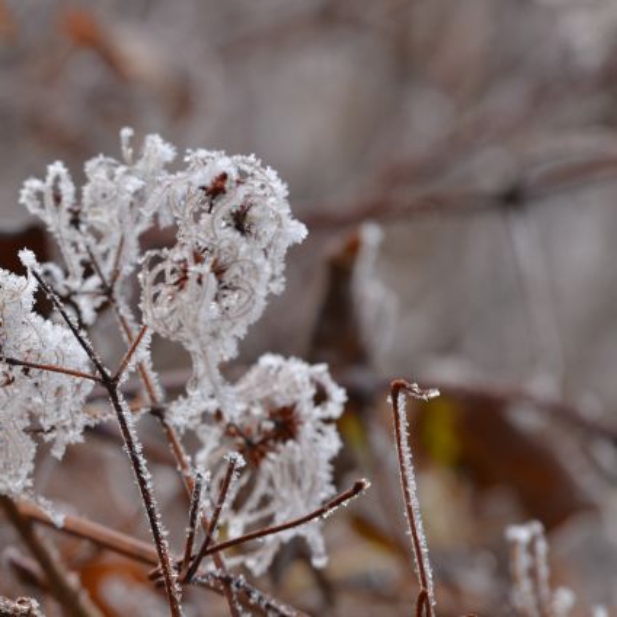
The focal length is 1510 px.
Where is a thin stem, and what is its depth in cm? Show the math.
Position in the image: (168, 430)
Edge pixels: (92, 258), (237, 616)
Size in the image = √((237 − 92)² + (616 − 258)²) = 386 px
Real size ≈ 6.6 cm
Distance from the camera = focal length × real size ÷ size in the image = 1510 × 6.6 ÷ 386 = 25.8 cm
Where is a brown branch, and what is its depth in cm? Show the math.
Position in the image: (296, 521)
Edge pixels: (205, 553), (370, 485)
Size in the image = √((370 − 205)² + (553 − 485)²) = 178 px
Real size ≈ 2.7 cm
Distance from the camera = focal length × real size ÷ size in the image = 1510 × 2.7 ÷ 178 = 22.9 cm
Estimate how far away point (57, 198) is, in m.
0.254
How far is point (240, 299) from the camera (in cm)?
23.6
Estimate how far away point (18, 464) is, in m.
0.245
